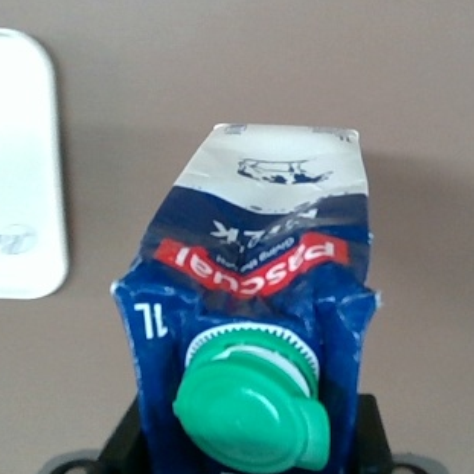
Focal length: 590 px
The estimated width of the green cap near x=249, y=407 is 1 in.
